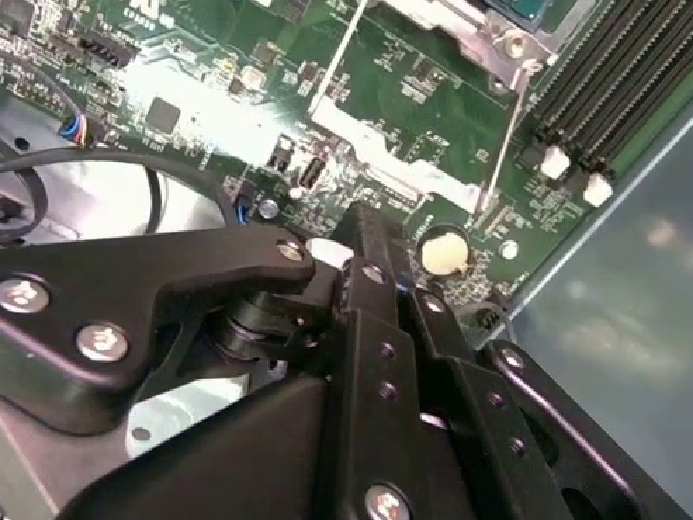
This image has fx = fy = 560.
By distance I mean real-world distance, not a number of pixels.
From point (575, 68) to point (426, 382) it is 0.15 m.
From where the picture was taken, point (471, 323) is about 0.25 m away.
The z-distance from the camera to point (575, 68) is 0.20 m.
Compared with point (41, 302), point (159, 353) is farther from the lens by 0.03 m.
Between point (426, 382) and point (61, 475), the nearer to the camera turns out to be point (61, 475).
Point (512, 31) lies at roughly 0.19 m from the camera.
